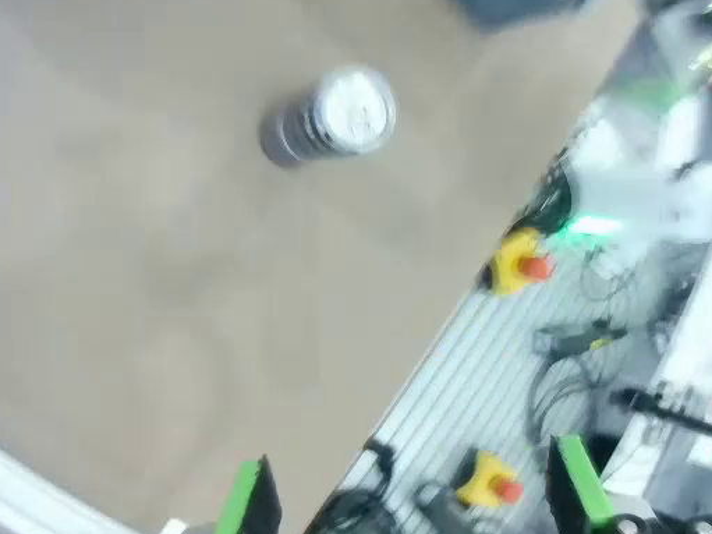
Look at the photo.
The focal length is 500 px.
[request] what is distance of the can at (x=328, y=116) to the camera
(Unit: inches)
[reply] 12.6 in.
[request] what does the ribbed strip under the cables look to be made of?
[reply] Metal, probably aluminum
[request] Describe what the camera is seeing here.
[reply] A blurry view from above of a can on a plain beige surface, with green-and-black gripper fingers at the bottom edge and a ribbed metal frame on the right holding cables and two yellow boxes with red buttons.
